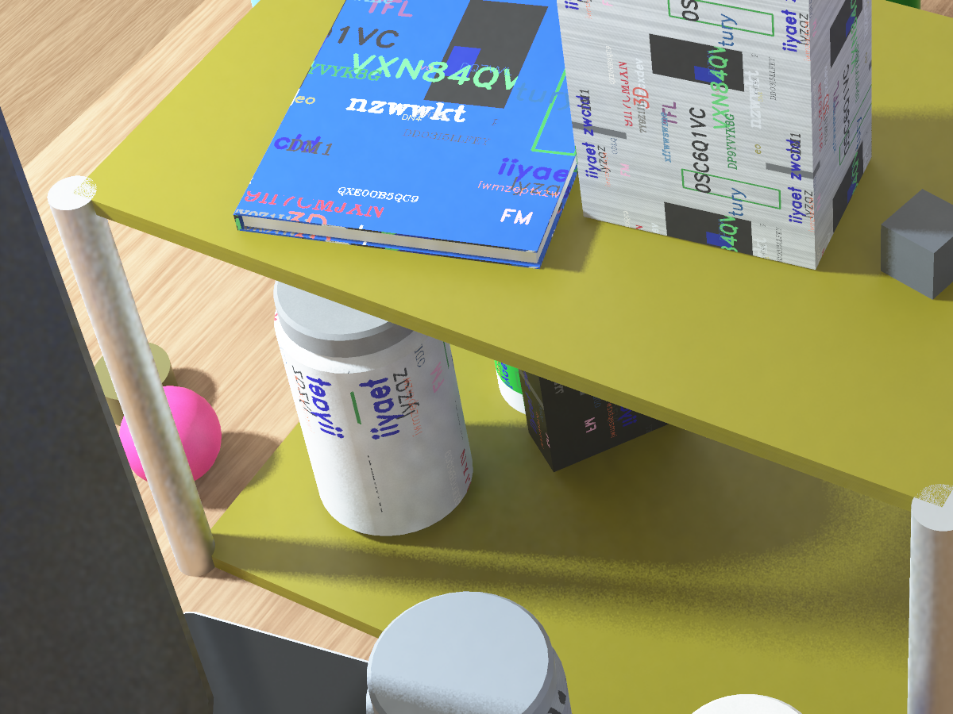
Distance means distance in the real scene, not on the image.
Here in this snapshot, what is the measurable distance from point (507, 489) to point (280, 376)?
0.504 ft

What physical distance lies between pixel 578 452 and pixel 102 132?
1.317 ft

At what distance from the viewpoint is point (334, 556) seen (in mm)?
1112

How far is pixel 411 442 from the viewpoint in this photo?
41.94 inches

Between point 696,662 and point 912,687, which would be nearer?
point 912,687

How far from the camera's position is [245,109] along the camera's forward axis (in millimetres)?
976

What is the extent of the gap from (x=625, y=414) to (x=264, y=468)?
0.602 feet

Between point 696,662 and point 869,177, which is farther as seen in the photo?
point 696,662

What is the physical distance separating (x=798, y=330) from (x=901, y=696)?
241 mm

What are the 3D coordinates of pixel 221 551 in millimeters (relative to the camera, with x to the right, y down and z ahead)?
(-124, 95, 1123)

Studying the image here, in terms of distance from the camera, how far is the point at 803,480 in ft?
3.64

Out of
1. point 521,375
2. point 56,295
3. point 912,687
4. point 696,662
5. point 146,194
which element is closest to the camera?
point 56,295

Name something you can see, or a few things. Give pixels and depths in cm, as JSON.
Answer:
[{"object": "jar", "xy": [374, 414], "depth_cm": 104.5}]

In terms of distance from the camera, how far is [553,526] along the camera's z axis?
43.62 inches

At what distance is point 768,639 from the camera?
1.05m

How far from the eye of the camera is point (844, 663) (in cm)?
103.4

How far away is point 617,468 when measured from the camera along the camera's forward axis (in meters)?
1.13

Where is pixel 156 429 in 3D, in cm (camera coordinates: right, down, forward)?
(-14.5, 3.3, 104.8)
